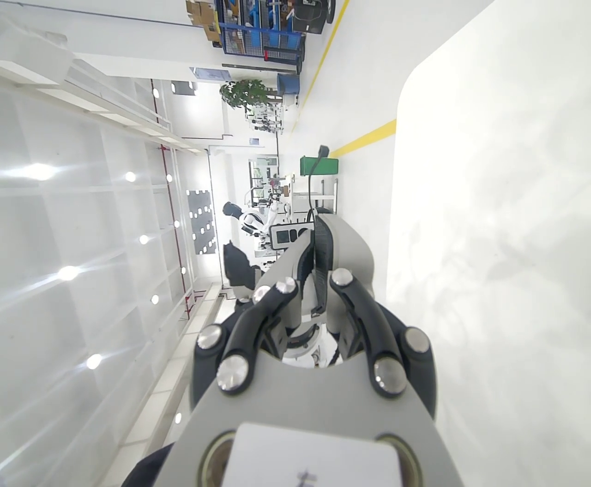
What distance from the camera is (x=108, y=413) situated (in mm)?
4027

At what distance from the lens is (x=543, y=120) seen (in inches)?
7.00

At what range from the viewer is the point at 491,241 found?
0.222m

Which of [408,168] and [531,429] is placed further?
[408,168]

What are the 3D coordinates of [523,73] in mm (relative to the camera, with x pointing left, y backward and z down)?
(-195, -191, -144)

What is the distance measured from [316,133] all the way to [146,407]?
7.003 m

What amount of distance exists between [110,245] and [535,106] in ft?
20.251

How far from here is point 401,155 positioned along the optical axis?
367 millimetres

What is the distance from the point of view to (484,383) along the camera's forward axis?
0.234 m

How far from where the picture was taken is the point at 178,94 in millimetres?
6089

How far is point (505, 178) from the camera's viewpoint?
8.19 inches

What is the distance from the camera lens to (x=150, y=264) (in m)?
5.395

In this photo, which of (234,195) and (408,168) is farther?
(234,195)

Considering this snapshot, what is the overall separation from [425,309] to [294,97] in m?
5.673

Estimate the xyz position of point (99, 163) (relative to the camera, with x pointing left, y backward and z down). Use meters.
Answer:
(4.503, -4.343, -1.350)

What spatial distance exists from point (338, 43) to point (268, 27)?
86.91 inches

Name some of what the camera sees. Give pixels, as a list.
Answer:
- zip tie [309, 187]

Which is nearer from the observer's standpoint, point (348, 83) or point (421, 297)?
point (421, 297)
